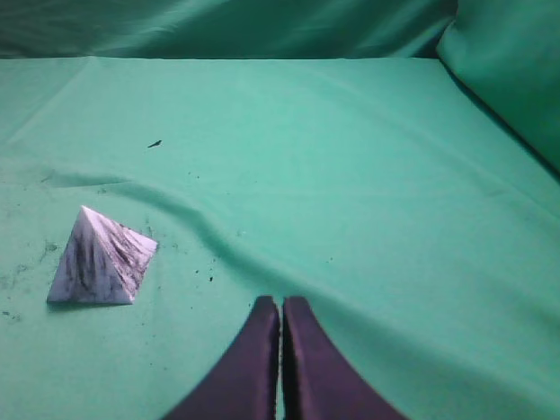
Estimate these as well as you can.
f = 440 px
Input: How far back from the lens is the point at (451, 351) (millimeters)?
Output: 272
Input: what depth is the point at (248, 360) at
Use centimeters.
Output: 8.3
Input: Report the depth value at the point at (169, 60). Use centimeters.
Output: 66.3
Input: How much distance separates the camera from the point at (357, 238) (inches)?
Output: 13.8
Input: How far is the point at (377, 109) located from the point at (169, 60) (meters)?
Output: 0.333
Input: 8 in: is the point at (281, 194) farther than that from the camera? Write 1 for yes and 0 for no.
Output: 1
